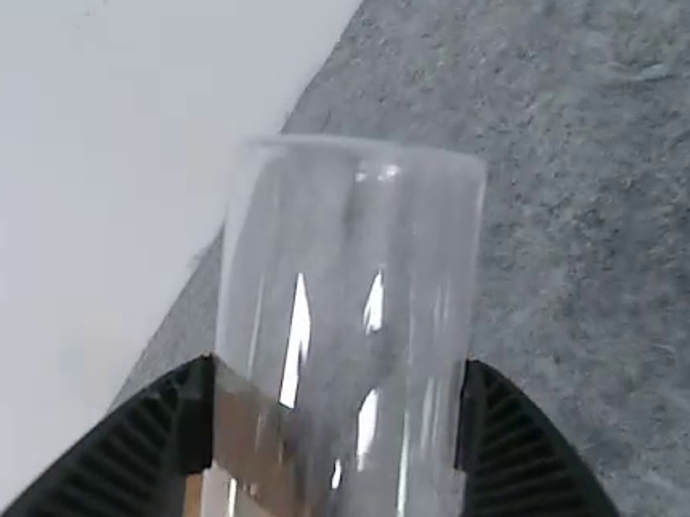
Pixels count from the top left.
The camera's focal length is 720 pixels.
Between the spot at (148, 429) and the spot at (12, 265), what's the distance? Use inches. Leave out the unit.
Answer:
16.5
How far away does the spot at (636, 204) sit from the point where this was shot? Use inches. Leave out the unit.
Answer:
9.1
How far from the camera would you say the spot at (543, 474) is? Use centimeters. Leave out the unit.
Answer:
10.2
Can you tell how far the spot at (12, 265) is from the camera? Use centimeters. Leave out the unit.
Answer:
48.0
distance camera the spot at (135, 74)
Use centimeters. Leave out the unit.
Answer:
45.8
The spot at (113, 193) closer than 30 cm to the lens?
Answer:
No
